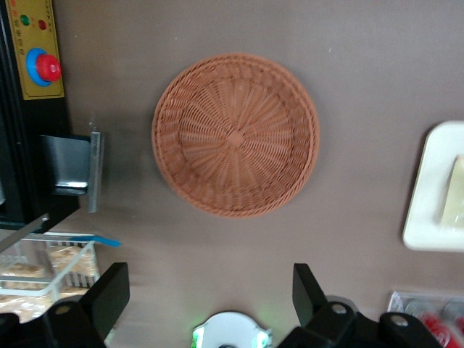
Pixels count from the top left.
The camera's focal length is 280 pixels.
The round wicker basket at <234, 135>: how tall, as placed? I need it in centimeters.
6.0 centimeters
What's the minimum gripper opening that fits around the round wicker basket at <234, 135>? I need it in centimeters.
28.7 centimeters
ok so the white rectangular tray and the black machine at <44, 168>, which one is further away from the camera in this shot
the white rectangular tray
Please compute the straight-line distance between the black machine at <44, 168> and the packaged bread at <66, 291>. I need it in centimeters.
34.5 centimeters
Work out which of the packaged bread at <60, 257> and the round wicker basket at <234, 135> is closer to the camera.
the round wicker basket
